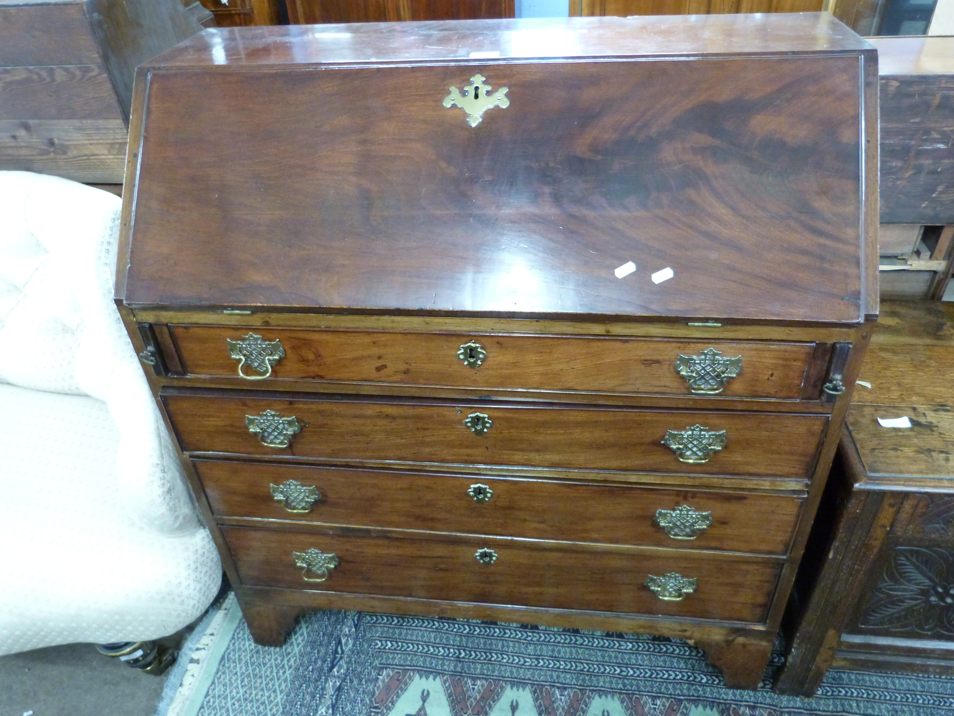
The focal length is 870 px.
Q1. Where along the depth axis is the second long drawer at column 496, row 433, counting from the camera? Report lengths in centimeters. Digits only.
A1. 124.1

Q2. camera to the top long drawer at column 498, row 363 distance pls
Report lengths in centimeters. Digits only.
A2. 116.1

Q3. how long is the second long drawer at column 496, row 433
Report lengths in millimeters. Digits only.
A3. 920

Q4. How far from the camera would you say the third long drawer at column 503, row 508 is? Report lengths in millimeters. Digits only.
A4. 1332

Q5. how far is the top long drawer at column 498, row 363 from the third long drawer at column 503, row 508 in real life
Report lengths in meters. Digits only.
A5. 0.281

